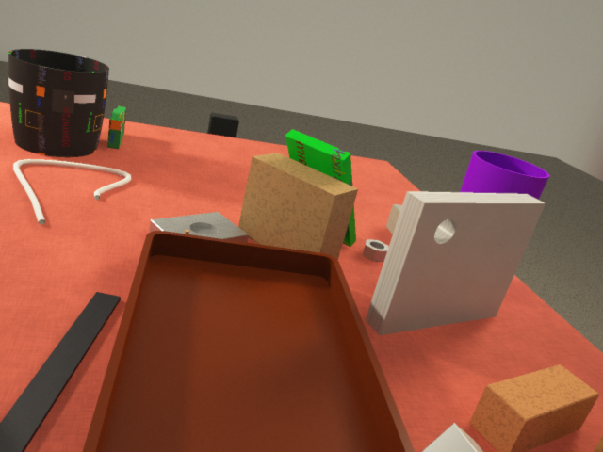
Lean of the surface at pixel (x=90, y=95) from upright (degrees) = 1
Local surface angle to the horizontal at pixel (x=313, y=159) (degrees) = 59
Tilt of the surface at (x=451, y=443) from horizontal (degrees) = 52
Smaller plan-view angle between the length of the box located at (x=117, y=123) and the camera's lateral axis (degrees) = 78
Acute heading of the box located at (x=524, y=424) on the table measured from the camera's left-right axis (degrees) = 30
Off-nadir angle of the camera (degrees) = 67
